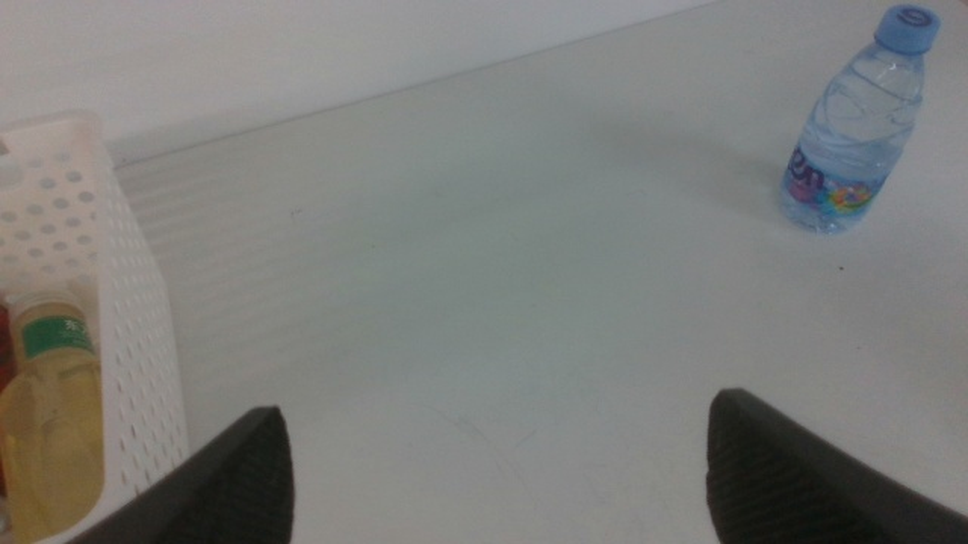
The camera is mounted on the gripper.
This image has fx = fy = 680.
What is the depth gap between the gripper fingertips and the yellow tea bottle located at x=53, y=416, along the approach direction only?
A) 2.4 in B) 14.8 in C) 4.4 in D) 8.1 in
D
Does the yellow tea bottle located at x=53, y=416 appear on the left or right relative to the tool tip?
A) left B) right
A
